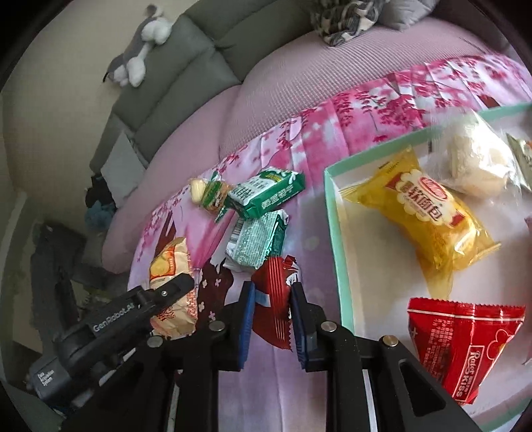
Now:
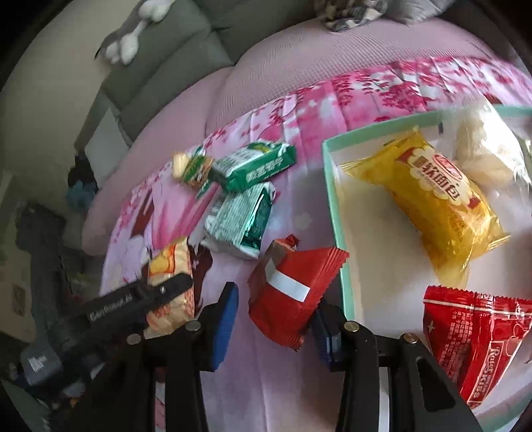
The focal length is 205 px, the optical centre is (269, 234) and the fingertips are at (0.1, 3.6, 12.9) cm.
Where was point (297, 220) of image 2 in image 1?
[306, 242]
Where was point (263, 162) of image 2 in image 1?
[276, 190]
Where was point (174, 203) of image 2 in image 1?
[195, 227]
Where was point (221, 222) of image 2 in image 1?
[242, 248]
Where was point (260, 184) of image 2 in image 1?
[274, 212]
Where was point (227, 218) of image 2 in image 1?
[247, 245]
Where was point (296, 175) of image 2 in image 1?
[305, 200]
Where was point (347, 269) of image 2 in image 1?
[346, 282]
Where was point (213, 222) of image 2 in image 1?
[235, 248]
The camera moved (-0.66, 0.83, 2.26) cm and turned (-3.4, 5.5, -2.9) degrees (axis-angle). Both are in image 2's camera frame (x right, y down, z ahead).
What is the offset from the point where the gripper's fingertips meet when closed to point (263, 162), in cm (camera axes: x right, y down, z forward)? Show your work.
Match in image 1: (276, 190)
Lens distortion: too large to triangulate
Estimated depth ≈ 16.9 cm
Right of the camera ≈ -0.6 cm
Down from the camera ≈ -6.2 cm
Offset = (right, down, depth) - fingertips = (-0.6, -6.2, 16.9) - (0.1, 3.6, 12.9) = (-0.7, -9.8, 4.0) cm
Would the fingertips close on that exact spot? no
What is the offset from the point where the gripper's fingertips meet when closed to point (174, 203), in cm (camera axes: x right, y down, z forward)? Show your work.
Match in image 1: (195, 227)
Lens distortion: small
Corrected for the turn = (195, 227) rotated by (3.4, -5.5, 2.9) degrees = (172, 210)
Shift in y = 210 - 203 = 7 px, too small to triangulate
Estimated depth ≈ 28.7 cm
Right of the camera ≈ -14.6 cm
Down from the camera ≈ -4.7 cm
Offset = (right, down, depth) - fingertips = (-14.6, -4.7, 28.7) - (0.1, 3.6, 12.9) = (-14.7, -8.3, 15.8) cm
Would the fingertips close on that exact spot? no
